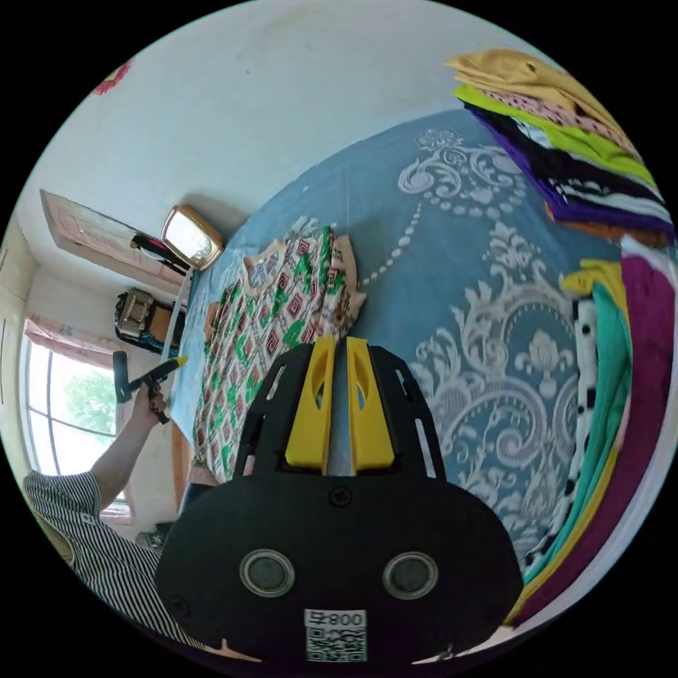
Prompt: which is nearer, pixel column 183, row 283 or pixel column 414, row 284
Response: pixel column 414, row 284

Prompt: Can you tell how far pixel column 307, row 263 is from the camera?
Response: 470 mm

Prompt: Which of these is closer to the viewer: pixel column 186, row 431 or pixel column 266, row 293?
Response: pixel column 266, row 293

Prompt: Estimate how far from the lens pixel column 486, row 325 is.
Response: 218 mm

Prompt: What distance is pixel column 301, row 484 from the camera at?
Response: 47 mm

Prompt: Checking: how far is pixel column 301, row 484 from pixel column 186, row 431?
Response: 1218 mm

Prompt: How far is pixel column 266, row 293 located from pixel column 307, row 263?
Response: 174 mm

